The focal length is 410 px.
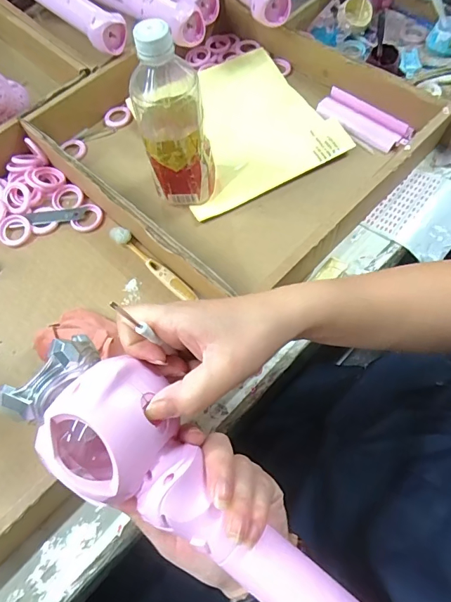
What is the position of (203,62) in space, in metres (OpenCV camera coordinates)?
(-0.031, -0.336, 0.586)

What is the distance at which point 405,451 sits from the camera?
37.3 cm

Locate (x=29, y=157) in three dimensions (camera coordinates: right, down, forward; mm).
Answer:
(-243, -179, 516)

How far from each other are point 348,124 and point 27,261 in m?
0.422

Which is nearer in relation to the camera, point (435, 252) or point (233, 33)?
point (435, 252)

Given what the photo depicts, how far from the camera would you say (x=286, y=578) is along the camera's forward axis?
9.85 inches

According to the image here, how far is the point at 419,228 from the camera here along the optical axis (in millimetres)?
463

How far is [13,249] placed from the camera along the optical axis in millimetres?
473

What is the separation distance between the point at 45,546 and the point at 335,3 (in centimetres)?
72.1

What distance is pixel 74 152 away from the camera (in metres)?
0.541

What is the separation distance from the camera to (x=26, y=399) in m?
0.255

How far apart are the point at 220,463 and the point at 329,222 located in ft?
0.812

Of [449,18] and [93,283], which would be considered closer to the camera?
[93,283]

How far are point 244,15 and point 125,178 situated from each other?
0.962 feet

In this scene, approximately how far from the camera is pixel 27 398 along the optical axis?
256 millimetres

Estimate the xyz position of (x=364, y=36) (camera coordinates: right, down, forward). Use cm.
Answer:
(19.6, -37.2, 58.5)

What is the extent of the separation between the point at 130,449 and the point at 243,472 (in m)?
0.076

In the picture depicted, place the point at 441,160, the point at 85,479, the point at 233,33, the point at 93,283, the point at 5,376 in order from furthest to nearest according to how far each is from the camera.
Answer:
the point at 233,33, the point at 441,160, the point at 93,283, the point at 5,376, the point at 85,479

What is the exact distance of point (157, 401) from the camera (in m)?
0.245

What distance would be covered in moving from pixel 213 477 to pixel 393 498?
18.2 cm

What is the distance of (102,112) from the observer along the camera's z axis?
56.7 centimetres

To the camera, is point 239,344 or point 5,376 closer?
point 239,344

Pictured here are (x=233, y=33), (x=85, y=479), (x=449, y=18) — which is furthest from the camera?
(x=233, y=33)
